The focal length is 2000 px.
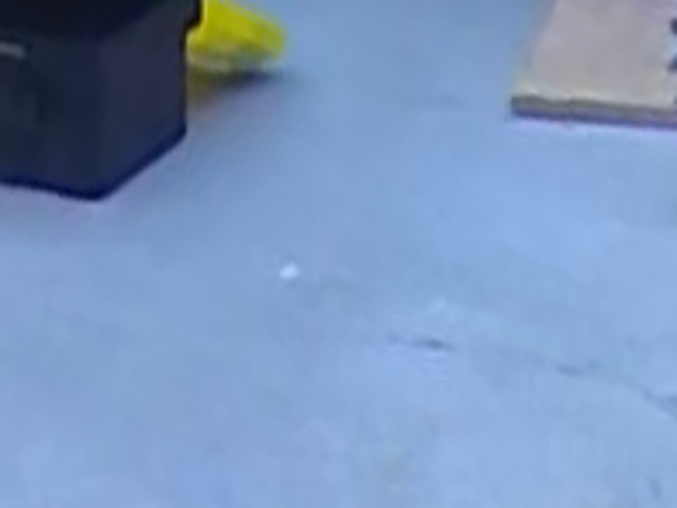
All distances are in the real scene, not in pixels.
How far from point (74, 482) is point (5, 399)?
141mm

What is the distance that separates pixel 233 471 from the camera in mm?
1437

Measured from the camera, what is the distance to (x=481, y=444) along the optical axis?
57.88 inches

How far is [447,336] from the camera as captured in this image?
1.56 meters

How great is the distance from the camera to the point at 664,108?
69.76 inches

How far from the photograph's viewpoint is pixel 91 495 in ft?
4.70

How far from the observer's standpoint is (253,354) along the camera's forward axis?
1.57 meters

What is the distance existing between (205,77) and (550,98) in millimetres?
314

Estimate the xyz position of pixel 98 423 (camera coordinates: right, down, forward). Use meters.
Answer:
(-0.183, 0.129, 1.527)

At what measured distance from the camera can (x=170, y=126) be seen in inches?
70.28

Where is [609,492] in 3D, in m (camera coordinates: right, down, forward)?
(0.190, 0.167, 1.390)

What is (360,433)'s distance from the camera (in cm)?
142.4

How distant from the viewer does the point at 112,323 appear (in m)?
1.61

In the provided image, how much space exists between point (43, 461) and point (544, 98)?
2.030 ft

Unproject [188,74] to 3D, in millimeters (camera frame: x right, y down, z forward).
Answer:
(-134, -160, 1795)
